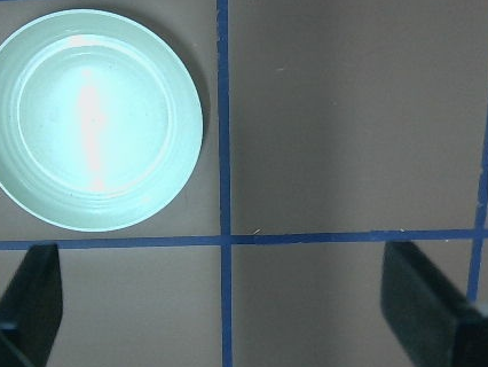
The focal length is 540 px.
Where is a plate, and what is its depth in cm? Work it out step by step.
Location: (89, 119)
Endpoints: (7, 39), (169, 202)
Span in pixels = sqrt((169 - 7)^2 + (202 - 39)^2) = 230 px
Actual span: about 19.7 cm
Depth = focal length * actual span / span in pixels = 540 * 19.7 / 230 = 46.3 cm
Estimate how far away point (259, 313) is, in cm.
53.4
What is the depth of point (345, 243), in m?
0.513
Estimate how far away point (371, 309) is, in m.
0.530
